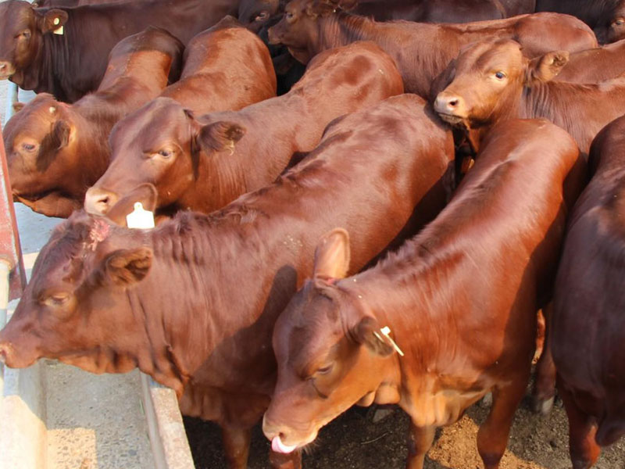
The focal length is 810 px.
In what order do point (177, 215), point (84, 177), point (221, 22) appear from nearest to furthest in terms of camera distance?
1. point (177, 215)
2. point (84, 177)
3. point (221, 22)

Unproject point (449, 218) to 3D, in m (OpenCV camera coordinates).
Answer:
(0.67, -0.08, 3.98)

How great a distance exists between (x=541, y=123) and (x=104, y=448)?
3020 millimetres

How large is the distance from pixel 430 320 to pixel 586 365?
28.4 inches

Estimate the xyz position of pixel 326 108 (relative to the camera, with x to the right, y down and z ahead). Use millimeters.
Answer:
(97, -844, 5422)

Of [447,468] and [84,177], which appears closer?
[447,468]

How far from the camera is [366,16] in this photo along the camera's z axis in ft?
24.5

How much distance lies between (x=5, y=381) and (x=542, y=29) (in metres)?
4.92

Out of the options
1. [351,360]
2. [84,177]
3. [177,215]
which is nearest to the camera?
[351,360]

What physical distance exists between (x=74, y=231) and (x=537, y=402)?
9.74 feet

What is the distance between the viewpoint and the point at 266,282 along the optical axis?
154 inches

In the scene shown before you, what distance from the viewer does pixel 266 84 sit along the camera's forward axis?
652cm

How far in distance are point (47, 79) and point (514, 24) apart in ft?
14.2

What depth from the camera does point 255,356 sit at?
154 inches

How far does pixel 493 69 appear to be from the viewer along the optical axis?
5410 millimetres

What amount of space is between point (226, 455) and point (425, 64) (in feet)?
12.2

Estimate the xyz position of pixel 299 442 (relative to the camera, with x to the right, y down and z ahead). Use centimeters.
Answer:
(-5, 87, 340)

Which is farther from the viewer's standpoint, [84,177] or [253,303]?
[84,177]

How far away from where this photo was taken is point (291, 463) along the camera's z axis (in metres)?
4.18

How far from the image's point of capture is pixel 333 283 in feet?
11.2

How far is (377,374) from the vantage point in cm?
352

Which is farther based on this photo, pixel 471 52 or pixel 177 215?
pixel 471 52

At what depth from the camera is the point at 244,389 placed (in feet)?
13.3
